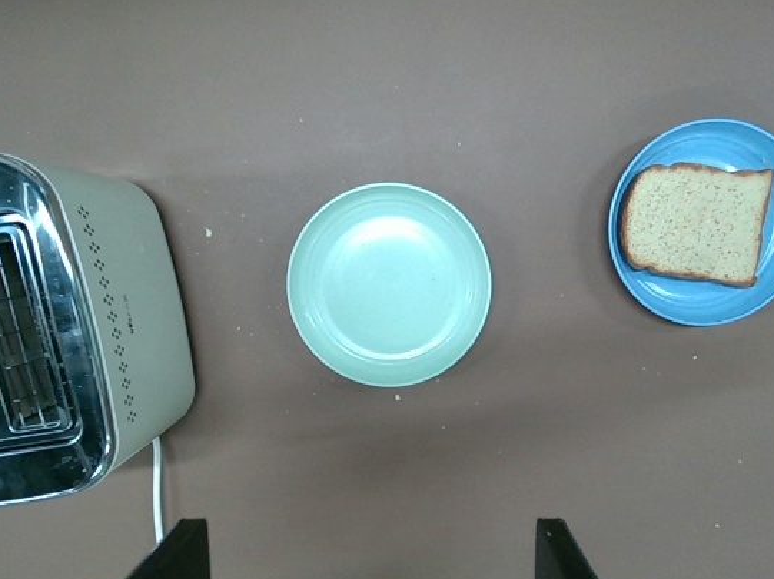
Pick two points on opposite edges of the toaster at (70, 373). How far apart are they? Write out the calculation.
True size ≈ 23.9 cm
Opposite edges: (70, 170), (70, 492)
Size in the image = 492 − 170 = 322 px
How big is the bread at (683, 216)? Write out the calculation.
True size ≈ 13.8 cm
Opposite edges: (624, 207), (762, 229)
Size in the image = √((762 − 624)² + (229 − 207)²) = 140 px
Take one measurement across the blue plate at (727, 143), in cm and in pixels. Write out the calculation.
True size ≈ 20.0 cm
Opposite edges: (710, 119), (710, 325)
Size in the image = 325 − 119 = 206 px
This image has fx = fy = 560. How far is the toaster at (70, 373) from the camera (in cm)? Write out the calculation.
Depth = focal length × true size ÷ size in the image = 560 × 23.9 ÷ 322 = 41.6 cm
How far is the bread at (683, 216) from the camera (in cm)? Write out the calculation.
Depth = focal length × true size ÷ size in the image = 560 × 13.8 ÷ 140 = 55.2 cm
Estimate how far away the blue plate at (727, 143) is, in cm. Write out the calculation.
Depth = focal length × true size ÷ size in the image = 560 × 20.0 ÷ 206 = 54.4 cm
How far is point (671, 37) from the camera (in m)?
0.532
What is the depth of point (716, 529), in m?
0.605
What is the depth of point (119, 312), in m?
0.428
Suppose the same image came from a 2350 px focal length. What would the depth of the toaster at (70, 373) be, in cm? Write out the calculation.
Depth = focal length × true size ÷ size in the image = 2350 × 23.9 ÷ 322 = 174.4 cm
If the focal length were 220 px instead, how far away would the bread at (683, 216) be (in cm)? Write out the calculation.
Depth = focal length × true size ÷ size in the image = 220 × 13.8 ÷ 140 = 21.7 cm
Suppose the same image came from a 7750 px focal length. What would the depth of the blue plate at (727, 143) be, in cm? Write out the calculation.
Depth = focal length × true size ÷ size in the image = 7750 × 20.0 ÷ 206 = 752.4 cm
